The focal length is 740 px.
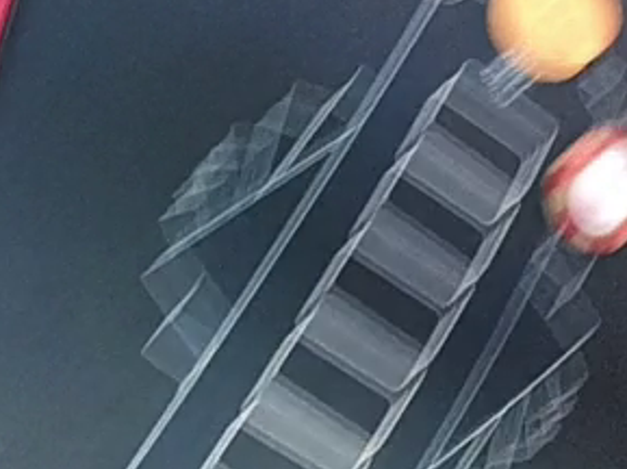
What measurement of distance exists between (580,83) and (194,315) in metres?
0.178

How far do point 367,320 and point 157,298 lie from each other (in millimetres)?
72

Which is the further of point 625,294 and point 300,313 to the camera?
point 625,294

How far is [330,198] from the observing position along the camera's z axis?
26.0 centimetres

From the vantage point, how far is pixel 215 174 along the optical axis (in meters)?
0.253

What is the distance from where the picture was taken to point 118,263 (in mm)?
242

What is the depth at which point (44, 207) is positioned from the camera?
240 mm

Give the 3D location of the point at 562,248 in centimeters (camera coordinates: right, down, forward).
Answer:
(9.5, 0.6, 27.4)

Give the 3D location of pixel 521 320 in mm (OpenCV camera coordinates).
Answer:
(77, 32, 267)

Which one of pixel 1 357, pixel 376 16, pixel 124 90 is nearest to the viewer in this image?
pixel 1 357

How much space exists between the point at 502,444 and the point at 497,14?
16.4 centimetres

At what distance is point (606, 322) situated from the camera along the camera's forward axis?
274mm

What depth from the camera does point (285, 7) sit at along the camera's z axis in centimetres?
26.8

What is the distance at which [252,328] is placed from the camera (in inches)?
9.75

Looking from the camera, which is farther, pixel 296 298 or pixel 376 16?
pixel 376 16

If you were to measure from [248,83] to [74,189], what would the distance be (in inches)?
2.83

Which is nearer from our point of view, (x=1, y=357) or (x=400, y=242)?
(x=1, y=357)

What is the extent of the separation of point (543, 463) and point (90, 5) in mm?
237

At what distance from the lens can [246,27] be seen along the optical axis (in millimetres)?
264

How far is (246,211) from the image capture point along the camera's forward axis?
0.831 feet

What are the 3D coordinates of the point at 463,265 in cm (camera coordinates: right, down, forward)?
(5.4, 1.1, 26.5)

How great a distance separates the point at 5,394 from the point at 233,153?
113 mm

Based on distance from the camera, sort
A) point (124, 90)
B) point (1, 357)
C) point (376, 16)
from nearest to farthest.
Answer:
point (1, 357)
point (124, 90)
point (376, 16)
